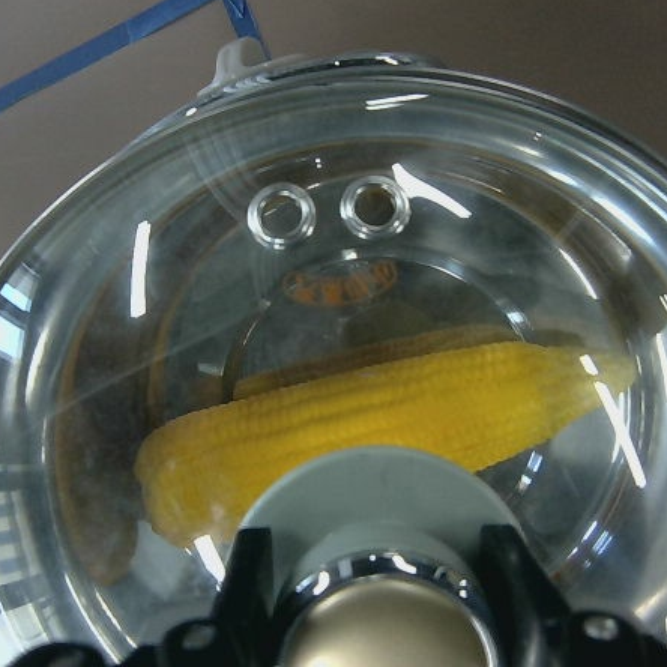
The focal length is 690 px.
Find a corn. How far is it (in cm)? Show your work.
Pixel: (478, 404)
Edge pixels: (144, 494), (626, 359)
Span in pixels = √((626 − 144)² + (494 − 359)²) = 501 px
Actual span ≈ 16.8 cm
Depth = focal length × actual span / span in pixels = 690 × 16.8 / 501 = 23.1 cm
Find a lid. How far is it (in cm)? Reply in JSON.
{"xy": [538, 313], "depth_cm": 23.8}
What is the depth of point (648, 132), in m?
0.293
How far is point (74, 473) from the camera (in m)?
0.224
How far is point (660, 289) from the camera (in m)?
0.198
